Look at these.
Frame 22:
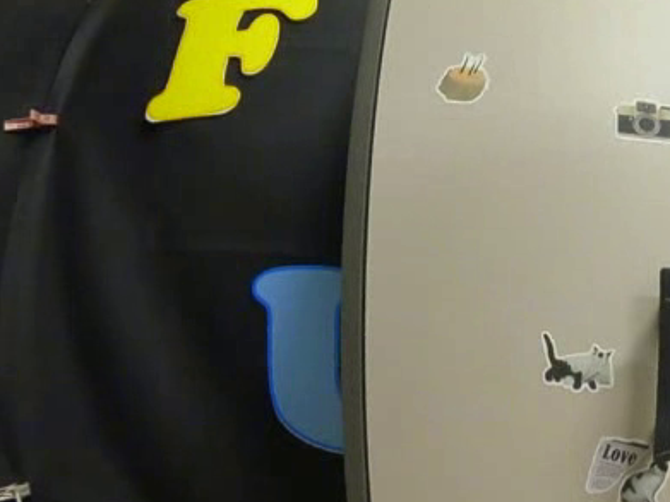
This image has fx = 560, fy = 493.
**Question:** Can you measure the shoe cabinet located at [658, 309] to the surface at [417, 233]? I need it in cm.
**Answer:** 17.9 centimeters

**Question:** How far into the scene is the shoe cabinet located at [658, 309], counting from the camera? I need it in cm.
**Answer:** 32.2 centimeters

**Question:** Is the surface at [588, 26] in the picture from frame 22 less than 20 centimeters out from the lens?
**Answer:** nope

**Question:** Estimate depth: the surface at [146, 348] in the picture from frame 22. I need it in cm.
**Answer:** 81.8 centimeters

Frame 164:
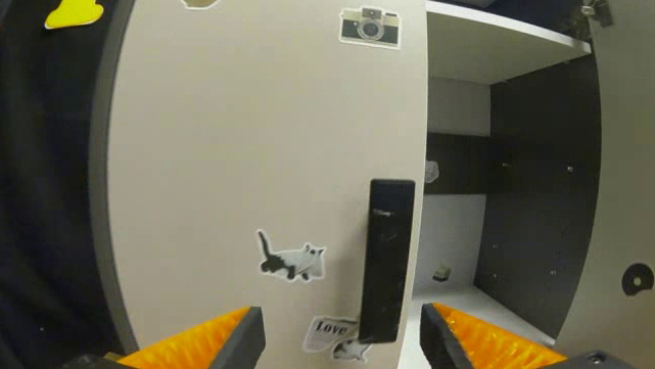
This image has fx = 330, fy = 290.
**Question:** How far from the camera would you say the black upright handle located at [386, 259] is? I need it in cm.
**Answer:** 20.5 centimeters

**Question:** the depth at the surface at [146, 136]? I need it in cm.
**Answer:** 21.3 centimeters

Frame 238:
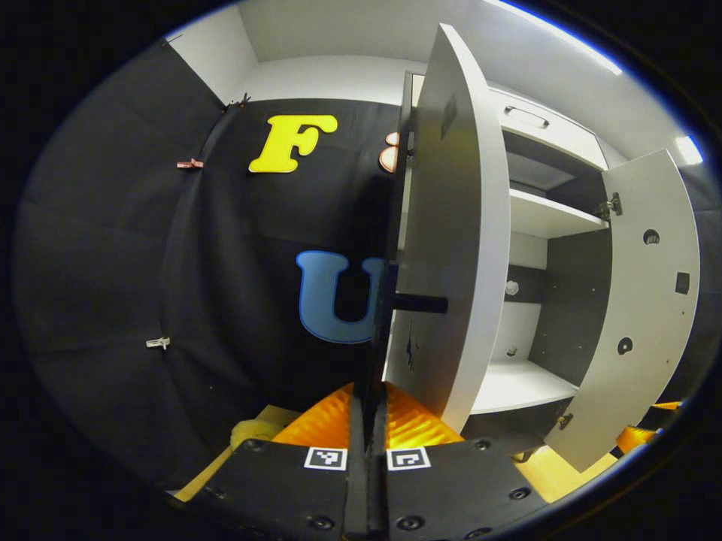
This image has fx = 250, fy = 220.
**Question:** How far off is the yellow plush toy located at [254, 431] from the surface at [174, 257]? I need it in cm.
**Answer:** 63.9 centimeters

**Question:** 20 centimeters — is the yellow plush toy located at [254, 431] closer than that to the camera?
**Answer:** nope

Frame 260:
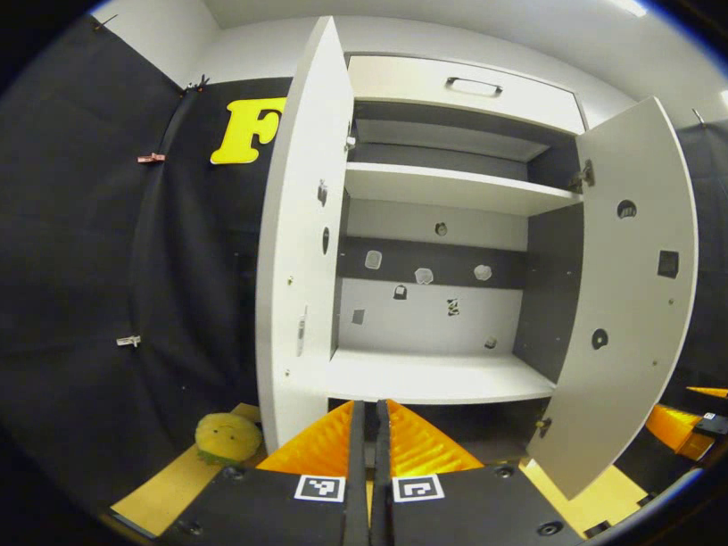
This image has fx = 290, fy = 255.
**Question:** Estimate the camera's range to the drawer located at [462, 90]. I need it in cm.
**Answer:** 39.7 centimeters

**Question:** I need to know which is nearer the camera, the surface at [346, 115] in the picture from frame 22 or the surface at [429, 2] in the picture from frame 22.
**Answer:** the surface at [429, 2] in the picture from frame 22

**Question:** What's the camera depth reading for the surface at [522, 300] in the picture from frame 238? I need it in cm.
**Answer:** 59.1 centimeters

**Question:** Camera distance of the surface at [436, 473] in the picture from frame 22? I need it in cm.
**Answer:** 35.4 centimeters

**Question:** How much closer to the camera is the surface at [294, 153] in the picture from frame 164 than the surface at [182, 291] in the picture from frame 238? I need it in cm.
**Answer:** 41.8 centimeters

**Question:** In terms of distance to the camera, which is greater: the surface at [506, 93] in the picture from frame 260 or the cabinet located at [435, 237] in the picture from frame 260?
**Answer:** the cabinet located at [435, 237] in the picture from frame 260

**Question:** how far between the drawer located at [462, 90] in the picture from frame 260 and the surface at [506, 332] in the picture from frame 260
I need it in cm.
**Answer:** 68.2 centimeters

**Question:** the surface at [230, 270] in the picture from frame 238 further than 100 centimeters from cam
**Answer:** nope

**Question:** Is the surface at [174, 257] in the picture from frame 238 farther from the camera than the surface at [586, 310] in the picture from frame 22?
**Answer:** yep

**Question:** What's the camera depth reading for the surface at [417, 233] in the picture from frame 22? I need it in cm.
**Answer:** 37.9 centimeters

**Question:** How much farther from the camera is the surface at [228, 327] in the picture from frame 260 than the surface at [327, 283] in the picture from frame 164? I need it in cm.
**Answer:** 56.3 centimeters

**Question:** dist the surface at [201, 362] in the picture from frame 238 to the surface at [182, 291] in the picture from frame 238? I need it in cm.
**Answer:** 29.2 centimeters

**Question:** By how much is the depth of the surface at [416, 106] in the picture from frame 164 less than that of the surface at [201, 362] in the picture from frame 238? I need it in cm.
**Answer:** 43.2 centimeters

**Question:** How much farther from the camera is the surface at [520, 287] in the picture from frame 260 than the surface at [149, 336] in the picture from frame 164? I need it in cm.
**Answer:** 46.9 centimeters

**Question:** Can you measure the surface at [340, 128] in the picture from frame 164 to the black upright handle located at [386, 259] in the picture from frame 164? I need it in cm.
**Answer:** 10.6 centimeters

